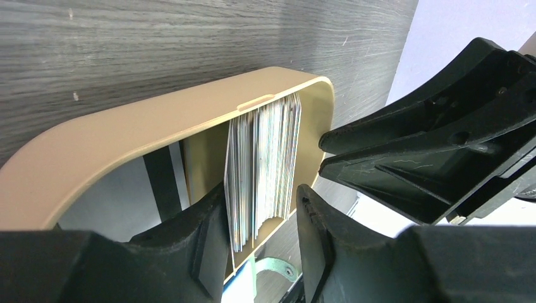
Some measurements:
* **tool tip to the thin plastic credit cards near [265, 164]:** 1.5 cm
